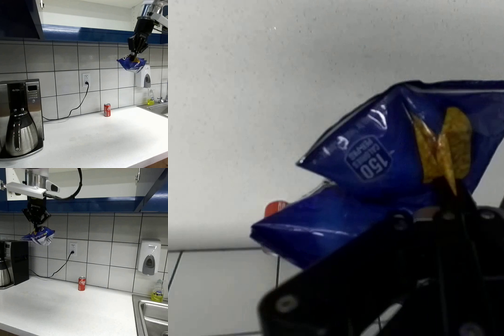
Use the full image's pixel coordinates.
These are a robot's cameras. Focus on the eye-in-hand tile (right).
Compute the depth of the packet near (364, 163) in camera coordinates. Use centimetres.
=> I'd say 14.5cm.
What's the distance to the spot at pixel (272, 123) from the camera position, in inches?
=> 24.8in.
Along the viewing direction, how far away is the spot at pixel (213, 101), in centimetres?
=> The depth is 60.4cm.
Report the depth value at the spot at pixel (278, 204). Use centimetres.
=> The depth is 73.8cm.
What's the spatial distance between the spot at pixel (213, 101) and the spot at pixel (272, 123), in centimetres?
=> It comes to 9.8cm.
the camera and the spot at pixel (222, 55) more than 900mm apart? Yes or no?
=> No.
